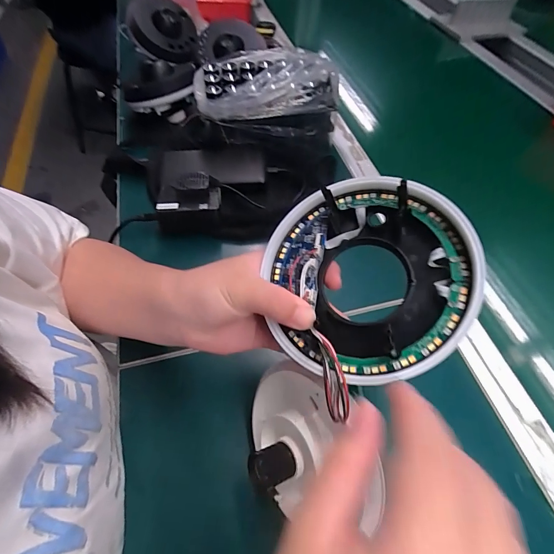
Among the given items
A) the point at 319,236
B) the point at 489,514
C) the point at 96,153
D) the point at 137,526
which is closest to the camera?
the point at 489,514

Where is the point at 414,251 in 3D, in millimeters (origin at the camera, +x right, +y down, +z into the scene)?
(92, -17, 226)

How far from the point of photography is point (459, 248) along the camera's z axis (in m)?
0.20

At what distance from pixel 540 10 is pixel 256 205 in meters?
1.22

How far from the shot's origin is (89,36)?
3.703ft

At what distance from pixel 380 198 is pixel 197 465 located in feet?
0.95

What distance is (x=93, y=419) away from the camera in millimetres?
240

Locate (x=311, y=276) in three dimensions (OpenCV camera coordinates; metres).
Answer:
(0.024, 0.000, 0.232)

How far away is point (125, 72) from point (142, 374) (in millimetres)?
663

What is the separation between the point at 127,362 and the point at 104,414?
91mm

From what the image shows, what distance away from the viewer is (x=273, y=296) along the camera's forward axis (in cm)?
21.3

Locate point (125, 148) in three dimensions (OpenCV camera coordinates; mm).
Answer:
(-241, -205, 534)

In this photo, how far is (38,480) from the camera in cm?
19.9

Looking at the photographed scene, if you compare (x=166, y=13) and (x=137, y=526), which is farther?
(x=166, y=13)

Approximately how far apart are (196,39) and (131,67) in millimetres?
145

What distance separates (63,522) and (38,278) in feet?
0.56

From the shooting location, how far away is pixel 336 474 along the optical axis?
126mm

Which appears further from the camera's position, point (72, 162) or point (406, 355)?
point (72, 162)

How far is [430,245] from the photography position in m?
0.22

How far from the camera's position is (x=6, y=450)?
0.18 meters

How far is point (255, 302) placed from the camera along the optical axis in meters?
0.21

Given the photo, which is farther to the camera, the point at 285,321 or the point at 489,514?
the point at 285,321

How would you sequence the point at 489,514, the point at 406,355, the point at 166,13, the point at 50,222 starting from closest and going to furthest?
the point at 489,514 → the point at 406,355 → the point at 50,222 → the point at 166,13
